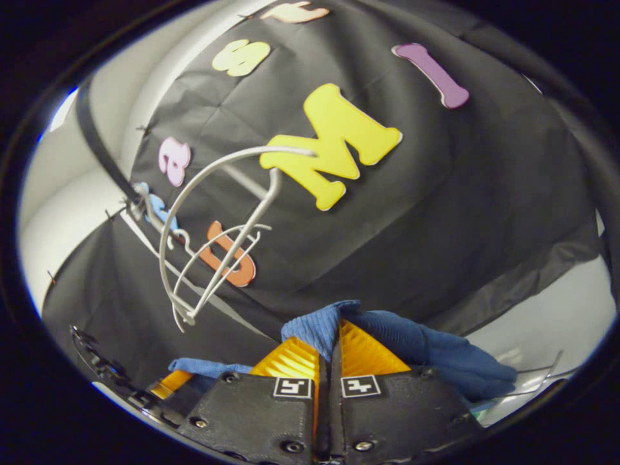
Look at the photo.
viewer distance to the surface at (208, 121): 0.587 m
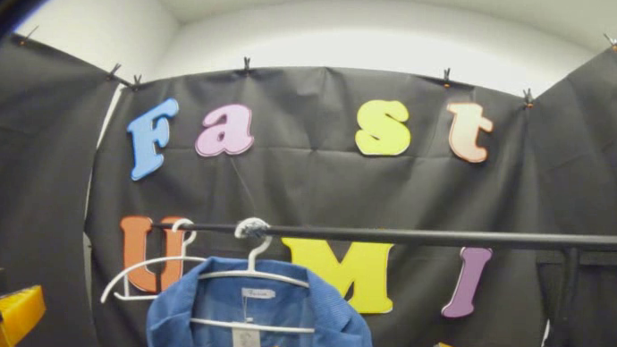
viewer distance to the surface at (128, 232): 0.885 m
